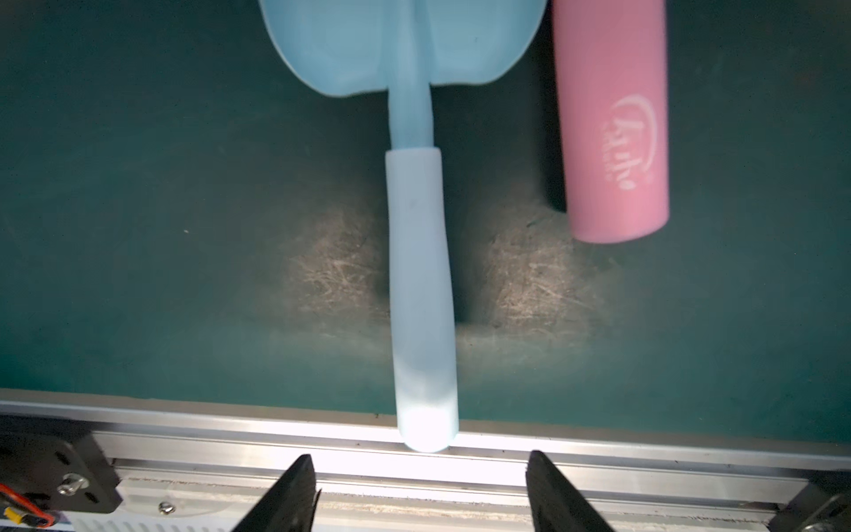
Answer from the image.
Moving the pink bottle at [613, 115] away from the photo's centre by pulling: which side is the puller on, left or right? right
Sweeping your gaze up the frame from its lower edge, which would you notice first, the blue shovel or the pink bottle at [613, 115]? the blue shovel
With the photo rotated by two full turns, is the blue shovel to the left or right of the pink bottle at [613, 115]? left
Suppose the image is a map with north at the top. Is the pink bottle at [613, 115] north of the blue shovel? yes
